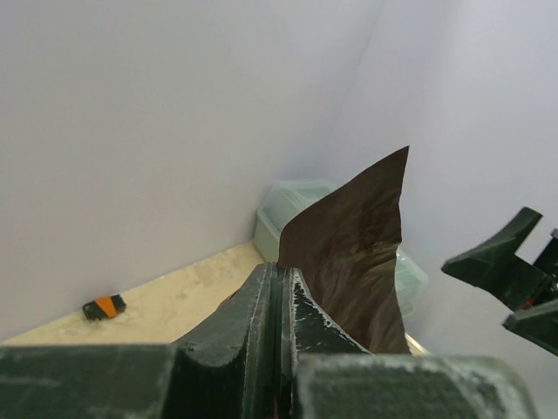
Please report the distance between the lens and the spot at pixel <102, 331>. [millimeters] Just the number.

721

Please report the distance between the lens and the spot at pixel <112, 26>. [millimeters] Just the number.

493

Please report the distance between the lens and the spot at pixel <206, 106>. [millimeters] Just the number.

678

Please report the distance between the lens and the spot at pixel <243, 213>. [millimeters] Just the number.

963

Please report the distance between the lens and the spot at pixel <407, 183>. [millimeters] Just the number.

920

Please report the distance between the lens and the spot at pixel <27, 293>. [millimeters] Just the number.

637

